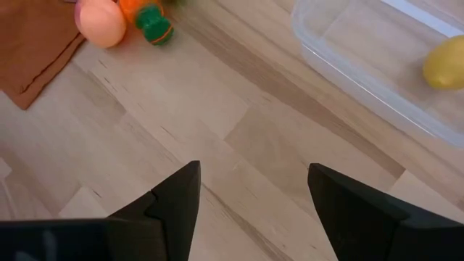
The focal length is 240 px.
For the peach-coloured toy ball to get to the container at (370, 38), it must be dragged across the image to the right.
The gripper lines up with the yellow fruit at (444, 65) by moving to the right.
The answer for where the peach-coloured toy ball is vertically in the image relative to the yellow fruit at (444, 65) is up.
